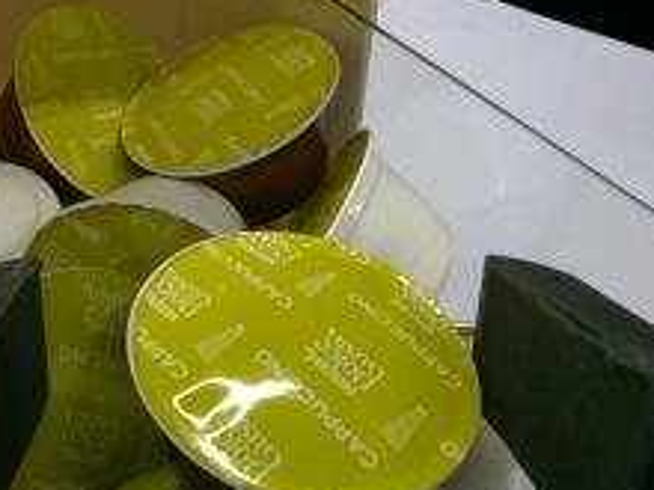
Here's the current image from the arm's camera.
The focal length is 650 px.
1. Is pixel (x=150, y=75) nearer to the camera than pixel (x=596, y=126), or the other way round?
pixel (x=150, y=75)
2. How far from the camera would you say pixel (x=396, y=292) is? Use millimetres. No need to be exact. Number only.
93
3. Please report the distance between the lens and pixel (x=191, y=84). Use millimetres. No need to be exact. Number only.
153
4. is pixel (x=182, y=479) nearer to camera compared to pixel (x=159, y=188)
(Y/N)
Y
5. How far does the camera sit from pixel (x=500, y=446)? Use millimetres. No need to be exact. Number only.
95
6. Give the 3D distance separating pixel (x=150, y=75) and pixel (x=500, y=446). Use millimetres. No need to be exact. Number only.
125
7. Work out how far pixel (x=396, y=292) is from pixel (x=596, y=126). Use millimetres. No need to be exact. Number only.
371
